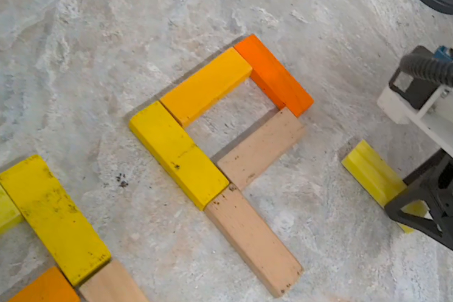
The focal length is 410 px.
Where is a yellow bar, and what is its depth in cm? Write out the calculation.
Pixel: (56, 220)
Edges: (17, 164), (93, 272)
Size in the image = sqrt((93 - 17)**2 + (272 - 164)**2) = 132 px
True size ~ 8.9 cm
Depth = focal length * true size / size in the image = 410 * 8.9 / 132 = 27.6 cm
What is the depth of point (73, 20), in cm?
35.7
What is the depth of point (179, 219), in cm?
32.1
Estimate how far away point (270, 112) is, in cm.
38.9
